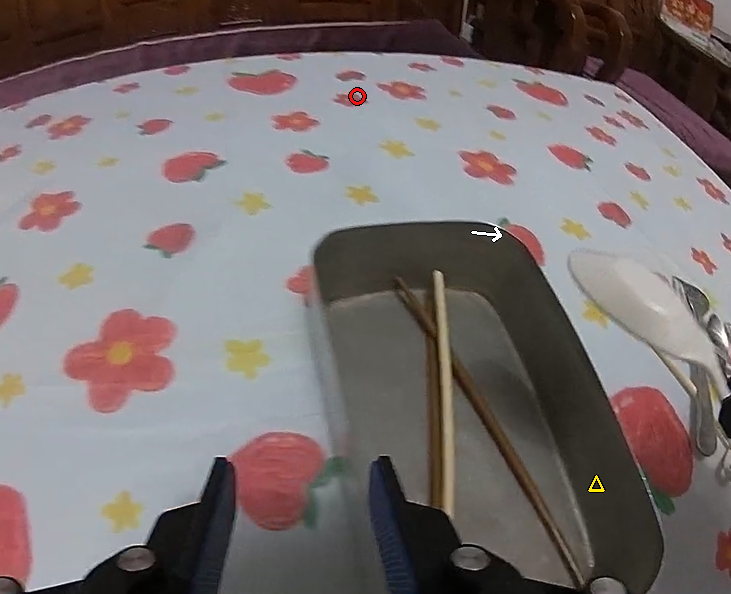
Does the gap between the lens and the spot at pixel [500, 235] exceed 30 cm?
no

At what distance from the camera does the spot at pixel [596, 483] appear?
19.5 cm

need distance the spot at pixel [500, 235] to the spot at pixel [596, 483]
14.3 cm

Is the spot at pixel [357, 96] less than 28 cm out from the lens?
no

